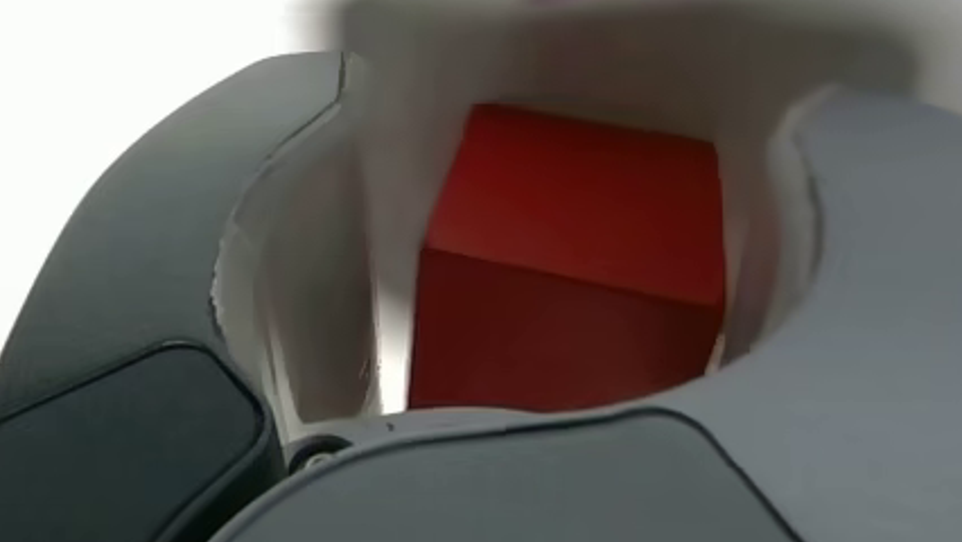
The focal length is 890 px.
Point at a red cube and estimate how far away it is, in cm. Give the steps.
Position in the image: (574, 272)
Edge pixels: (424, 254), (723, 277)
Size in the image = sqrt((723 - 424)^2 + (277 - 254)^2) = 300 px
Physical size ≈ 3.8 cm
Distance = focal length * physical size / size in the image = 890 * 3.8 / 300 = 11.3 cm
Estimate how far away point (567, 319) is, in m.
0.114
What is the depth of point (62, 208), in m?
0.195
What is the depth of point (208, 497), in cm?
6.3
